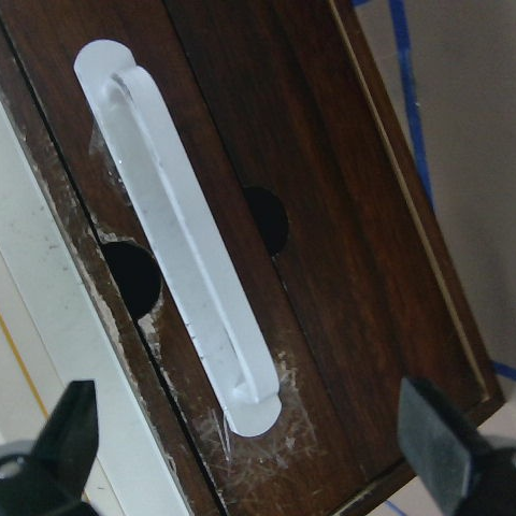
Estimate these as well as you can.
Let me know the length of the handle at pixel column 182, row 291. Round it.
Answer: 21 cm.
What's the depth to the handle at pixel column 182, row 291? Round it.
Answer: 24 cm.
